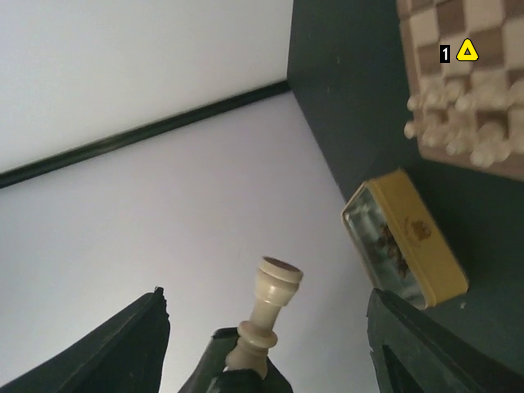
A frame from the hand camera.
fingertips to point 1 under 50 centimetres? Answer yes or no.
yes
